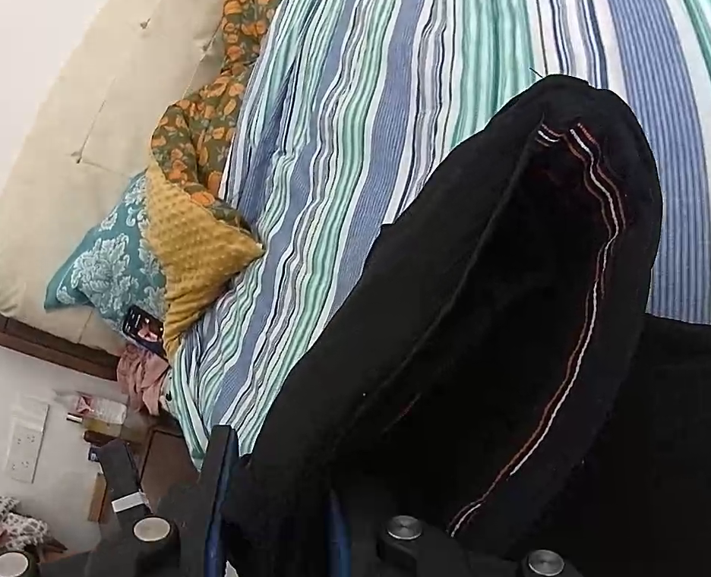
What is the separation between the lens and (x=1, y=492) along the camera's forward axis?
926mm

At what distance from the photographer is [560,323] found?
0.124m

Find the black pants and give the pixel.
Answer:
(479, 313)

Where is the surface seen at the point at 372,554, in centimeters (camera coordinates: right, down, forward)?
(0.5, 4.6, 7.2)

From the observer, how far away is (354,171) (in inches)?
20.88

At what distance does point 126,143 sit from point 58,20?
0.500 m

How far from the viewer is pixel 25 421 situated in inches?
38.68

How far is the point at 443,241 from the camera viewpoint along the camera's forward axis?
3.54 inches

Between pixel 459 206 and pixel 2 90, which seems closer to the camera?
pixel 459 206

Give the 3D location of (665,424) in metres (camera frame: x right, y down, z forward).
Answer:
(0.146, 0.058, 0.174)

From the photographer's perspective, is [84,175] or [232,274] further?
[84,175]

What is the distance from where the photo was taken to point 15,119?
0.922 meters

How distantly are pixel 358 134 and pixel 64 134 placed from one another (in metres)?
0.807

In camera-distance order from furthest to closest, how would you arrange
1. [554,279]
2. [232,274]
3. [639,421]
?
[232,274]
[639,421]
[554,279]

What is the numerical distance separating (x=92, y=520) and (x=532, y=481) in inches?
54.95

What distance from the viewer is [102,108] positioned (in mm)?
953

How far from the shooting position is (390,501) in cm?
8.6
